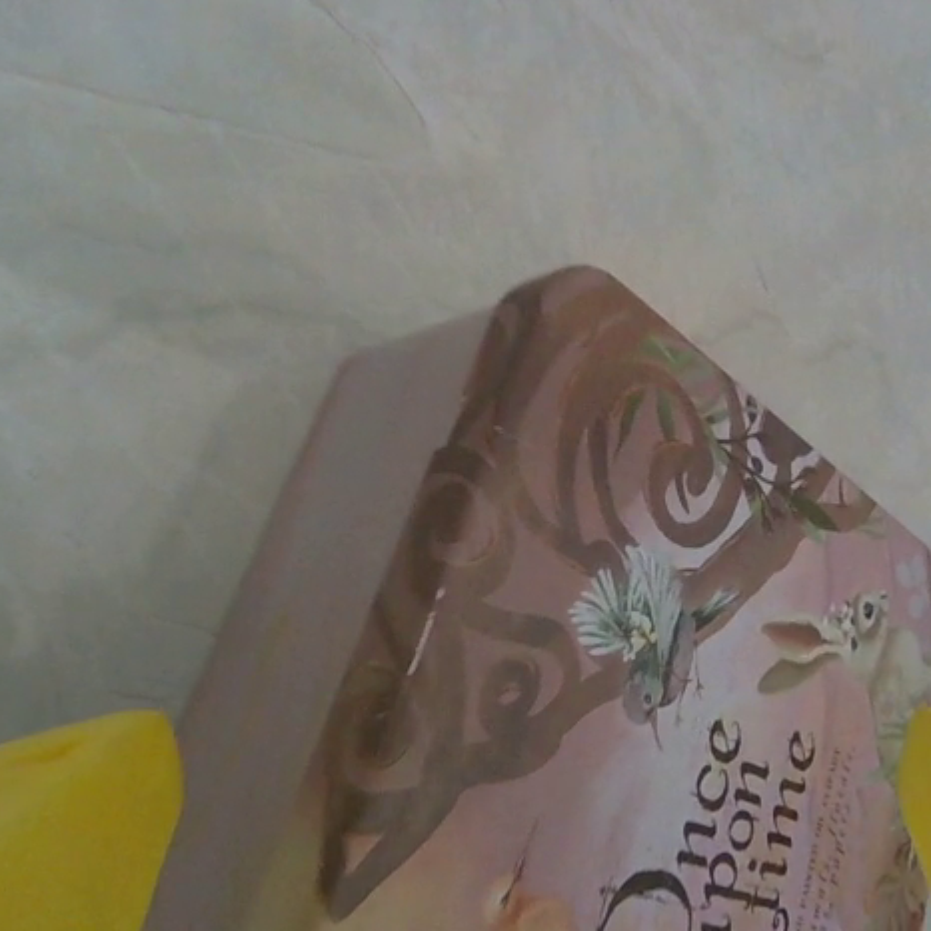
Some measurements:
Forward gap along the tool axis between gripper tips and the tin at x=584, y=654? Give it in inches.
Answer: Roughly 1.5 in
